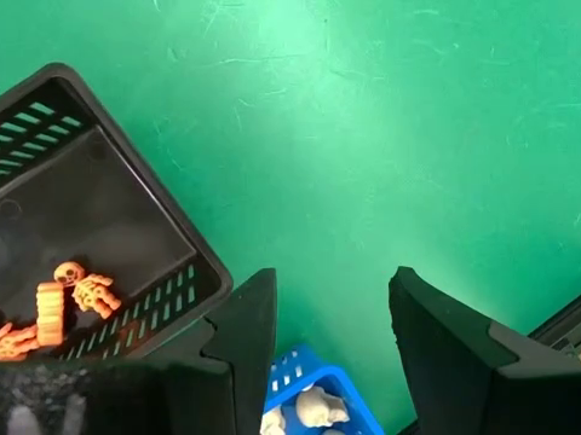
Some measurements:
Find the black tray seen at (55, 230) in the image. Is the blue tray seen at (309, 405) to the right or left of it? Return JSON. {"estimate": "right"}
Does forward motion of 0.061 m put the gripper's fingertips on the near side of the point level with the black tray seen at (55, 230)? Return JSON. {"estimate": true}
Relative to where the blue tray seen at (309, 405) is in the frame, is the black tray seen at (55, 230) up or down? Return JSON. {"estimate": "up"}
